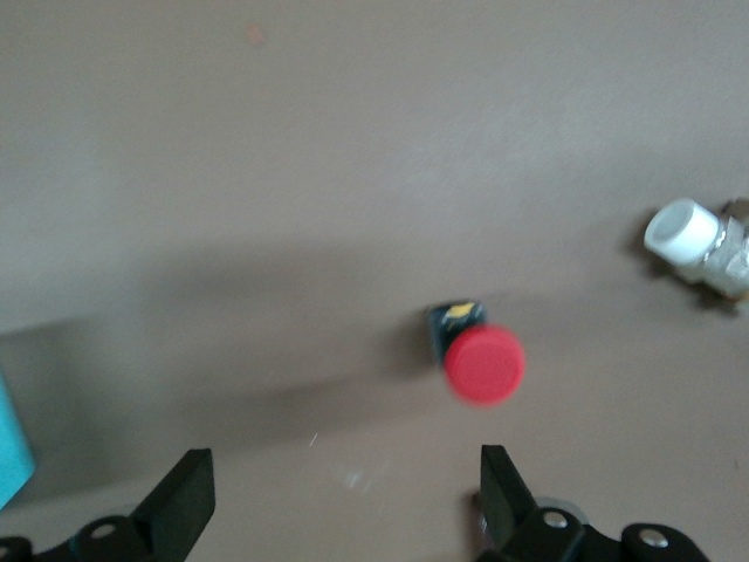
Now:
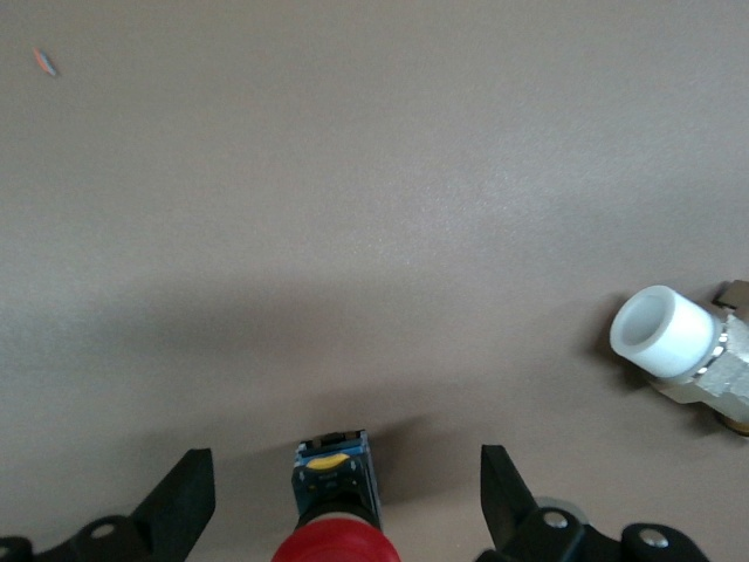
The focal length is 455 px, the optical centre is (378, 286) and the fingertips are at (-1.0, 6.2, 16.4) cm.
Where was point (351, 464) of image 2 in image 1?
[476, 311]
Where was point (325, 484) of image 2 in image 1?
[459, 325]
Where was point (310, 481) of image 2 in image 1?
[448, 324]
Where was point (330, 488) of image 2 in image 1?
[462, 326]
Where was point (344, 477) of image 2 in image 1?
[471, 320]
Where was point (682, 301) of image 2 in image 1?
[698, 210]
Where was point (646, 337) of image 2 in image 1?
[669, 236]
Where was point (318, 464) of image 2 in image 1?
[455, 310]
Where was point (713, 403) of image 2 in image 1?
[713, 282]
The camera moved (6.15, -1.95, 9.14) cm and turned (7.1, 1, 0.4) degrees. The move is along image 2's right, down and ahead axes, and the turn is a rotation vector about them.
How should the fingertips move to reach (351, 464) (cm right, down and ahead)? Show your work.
Match in image 1: (476, 311)
Lens distortion: small
With the camera's turn undone = (476, 311) rotated by (-7.1, -1, -0.4) degrees = (469, 367)
Parallax in x = 469 - 351 = 118 px
Pixels from centre = 469 - 378 = 91 px
Depth = (focal length * move right - pixels from centre * move ahead) / parallax = (455 * 6.15 - 91 * 9.14) / 118 = (2798.25 - 831.74) / 118 = 1966.51 / 118 = 16.7 cm
Right of the camera = (x - centre x) * depth / focal length = (351 - 378) * 16.7 / 455 = -1.0 cm
Down from the camera = (y - centre y) * depth / focal length = (464 - 286) * 16.7 / 455 = 6.5 cm
From the fingertips = (right, down, depth) - fingertips = (-1.0, 6.5, 16.7) - (-1.0, 6.2, 16.4) = (0.0, 0.3, 0.3) cm
Would closing now pinch that exact spot? yes
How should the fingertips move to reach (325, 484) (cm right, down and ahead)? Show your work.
Match in image 1: (459, 325)
Lens distortion: small
With the camera's turn undone = (459, 325) rotated by (-7.1, -1, -0.4) degrees = (453, 382)
Parallax in x = 453 - 325 = 128 px
Pixels from centre = 453 - 378 = 75 px
Depth = (focal length * move right - pixels from centre * move ahead) / parallax = (455 * 6.15 - 75 * 9.14) / 128 = (2798.25 - 685.5) / 128 = 2112.75 / 128 = 16.5 cm
Right of the camera = (x - centre x) * depth / focal length = (325 - 378) * 16.5 / 455 = -1.9 cm
Down from the camera = (y - centre y) * depth / focal length = (484 - 286) * 16.5 / 455 = 7.2 cm
From the fingertips = (right, down, depth) - fingertips = (-1.9, 7.2, 16.5) - (-1.0, 6.2, 16.4) = (-0.9, 1.0, 0.1) cm
Would closing now pinch that exact spot? yes
